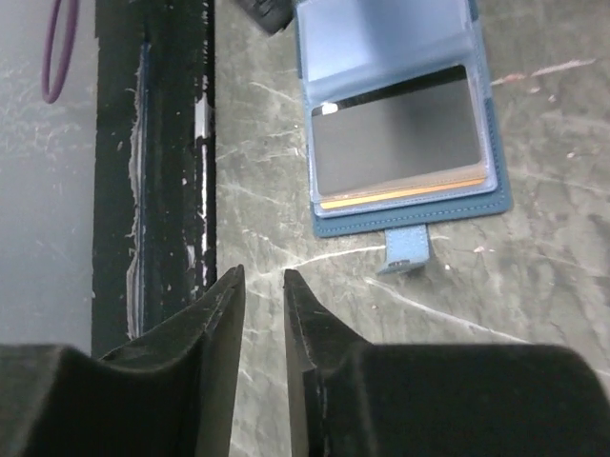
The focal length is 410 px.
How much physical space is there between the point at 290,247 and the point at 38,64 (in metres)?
0.345

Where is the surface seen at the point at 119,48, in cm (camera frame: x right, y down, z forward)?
(-15.8, -15.3, 33.8)

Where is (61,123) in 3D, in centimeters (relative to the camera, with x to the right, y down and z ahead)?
(-22.7, -9.8, 36.8)

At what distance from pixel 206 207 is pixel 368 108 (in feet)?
0.424

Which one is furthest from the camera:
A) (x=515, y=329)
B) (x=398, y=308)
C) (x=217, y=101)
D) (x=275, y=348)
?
(x=217, y=101)

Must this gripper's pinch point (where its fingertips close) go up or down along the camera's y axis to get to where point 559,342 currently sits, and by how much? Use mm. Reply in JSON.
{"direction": "down", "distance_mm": 33}

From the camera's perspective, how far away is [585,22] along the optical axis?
0.657 feet

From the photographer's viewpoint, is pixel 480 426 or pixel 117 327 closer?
pixel 480 426

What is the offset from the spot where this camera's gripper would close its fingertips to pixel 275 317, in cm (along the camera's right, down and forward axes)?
(-0.3, 3.7, 10.7)

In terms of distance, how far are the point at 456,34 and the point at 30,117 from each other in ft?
1.291

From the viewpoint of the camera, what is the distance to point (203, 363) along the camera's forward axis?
68mm

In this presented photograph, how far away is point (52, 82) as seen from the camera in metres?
0.382

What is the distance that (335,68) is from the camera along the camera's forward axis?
24.1cm

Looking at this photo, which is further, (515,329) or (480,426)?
(515,329)

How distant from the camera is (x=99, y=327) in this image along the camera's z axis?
316mm

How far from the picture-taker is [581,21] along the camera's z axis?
20.1 cm

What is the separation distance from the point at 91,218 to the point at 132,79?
12.0cm

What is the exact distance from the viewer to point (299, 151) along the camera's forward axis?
0.260 meters

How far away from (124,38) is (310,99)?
198 millimetres

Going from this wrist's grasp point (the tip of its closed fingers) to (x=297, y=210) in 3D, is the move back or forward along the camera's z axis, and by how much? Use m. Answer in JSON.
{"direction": "forward", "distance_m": 0.107}

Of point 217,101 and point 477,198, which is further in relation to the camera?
point 217,101

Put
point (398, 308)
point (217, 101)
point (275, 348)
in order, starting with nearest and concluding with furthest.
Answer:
point (398, 308) < point (275, 348) < point (217, 101)

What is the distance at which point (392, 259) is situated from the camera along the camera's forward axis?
22.4 cm

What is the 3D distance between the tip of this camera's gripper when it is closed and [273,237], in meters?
0.114

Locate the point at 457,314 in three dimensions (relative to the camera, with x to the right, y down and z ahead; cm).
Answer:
(7.6, 4.3, 21.2)

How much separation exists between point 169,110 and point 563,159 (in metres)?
0.258

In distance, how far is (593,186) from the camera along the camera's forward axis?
0.193 m
